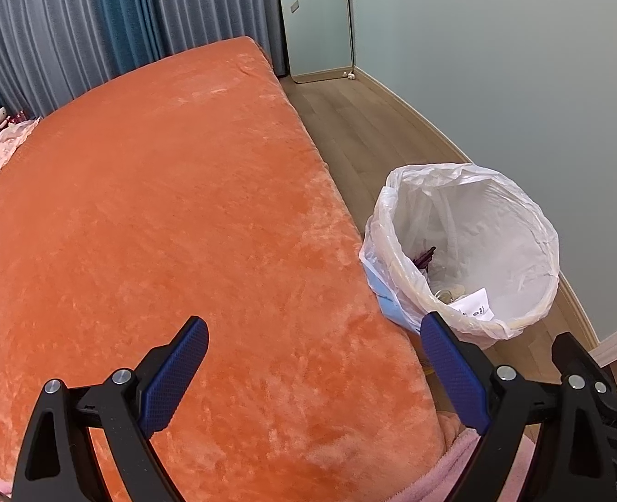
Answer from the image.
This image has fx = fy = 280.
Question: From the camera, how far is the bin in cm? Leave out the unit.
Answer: 23.0

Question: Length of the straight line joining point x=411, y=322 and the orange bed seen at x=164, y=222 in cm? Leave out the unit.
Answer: 34.9

